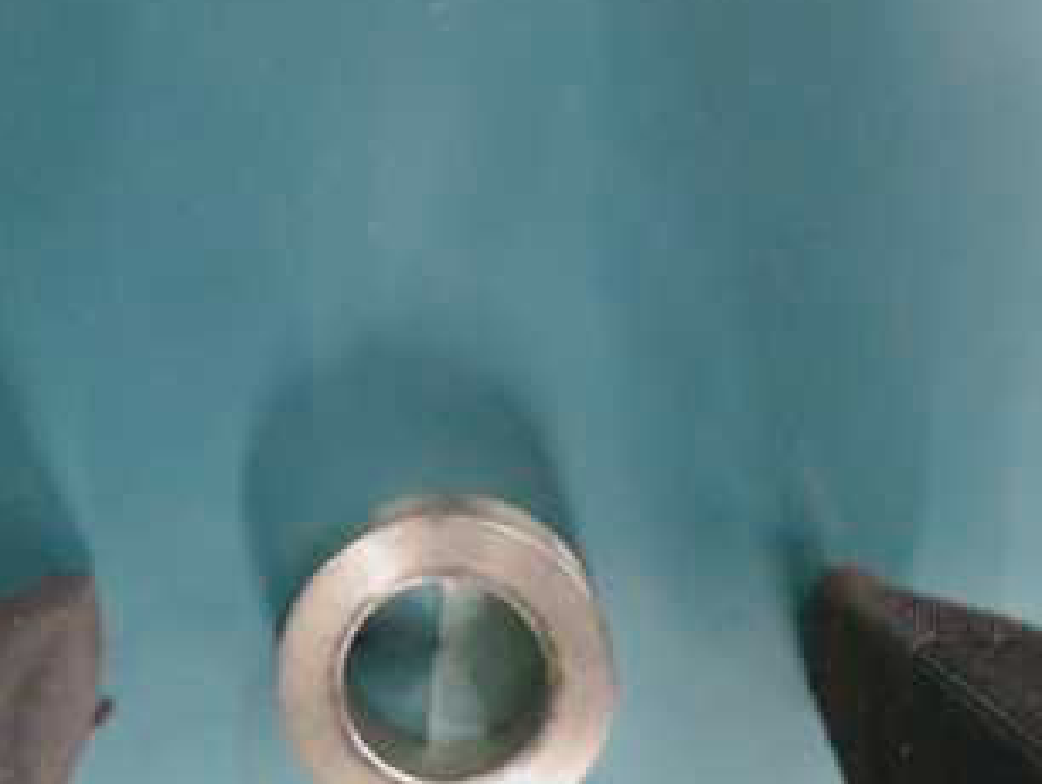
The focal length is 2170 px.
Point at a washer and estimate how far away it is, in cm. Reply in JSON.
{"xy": [451, 540], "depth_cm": 14.9}
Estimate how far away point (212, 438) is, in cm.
15.9
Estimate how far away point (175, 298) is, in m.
0.158
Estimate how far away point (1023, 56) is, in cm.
15.7
